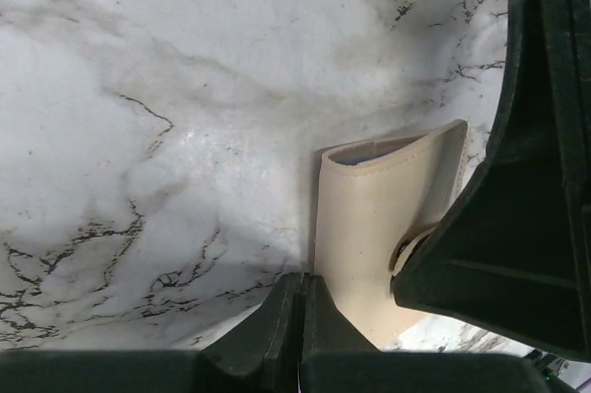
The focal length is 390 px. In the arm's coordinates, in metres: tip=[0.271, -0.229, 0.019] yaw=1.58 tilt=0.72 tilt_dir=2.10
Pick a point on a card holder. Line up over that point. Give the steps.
Card holder: pixel (368, 220)
Spot straight below the gripper: (294, 276)
Gap right in the image ~ 0.021 m
Gap up in the image ~ 0.026 m
Image right, in the arm's axes = (cos(yaw), sin(yaw)) = (cos(1.58), sin(1.58)) = (-0.009, 1.000)
Image up, in the arm's axes = (-sin(yaw), cos(yaw)) = (-1.000, -0.009)
Move = gap right * image right + gap up * image up = 0.021 * (-0.009, 1.000) + 0.026 * (-1.000, -0.009) = (-0.026, 0.021) m
Goal = tip + move = (0.271, -0.229) + (-0.026, 0.021) = (0.245, -0.208) m
Length of the move = sqrt((-0.026)**2 + 0.021**2) = 0.033 m
Already lined up (within 0.02 m)? 0.033 >= 0.02, so no
